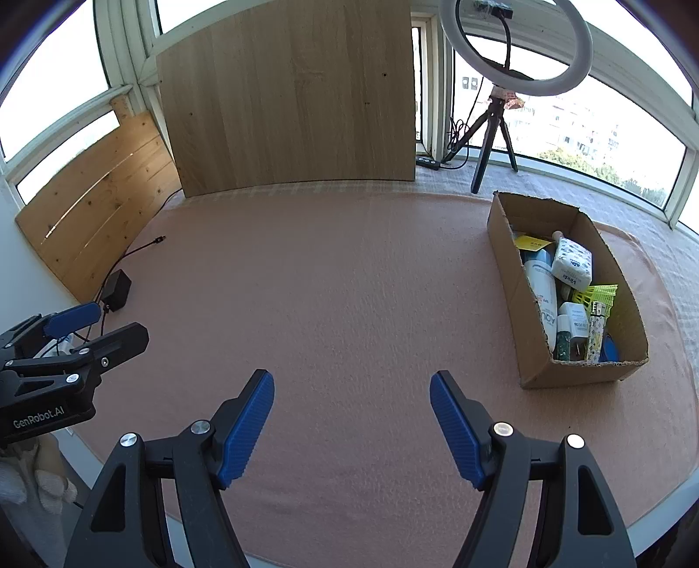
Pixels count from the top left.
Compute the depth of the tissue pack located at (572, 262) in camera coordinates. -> Looks like 23.4 centimeters.
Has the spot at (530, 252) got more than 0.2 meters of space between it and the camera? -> yes
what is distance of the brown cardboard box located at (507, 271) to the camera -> 28.2 centimeters from the camera.
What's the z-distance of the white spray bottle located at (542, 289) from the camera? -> 24.7 centimeters.
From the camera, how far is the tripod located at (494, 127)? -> Looks like 36.3 centimeters.
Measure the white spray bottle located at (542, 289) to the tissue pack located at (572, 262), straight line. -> It's about 5.7 centimeters.
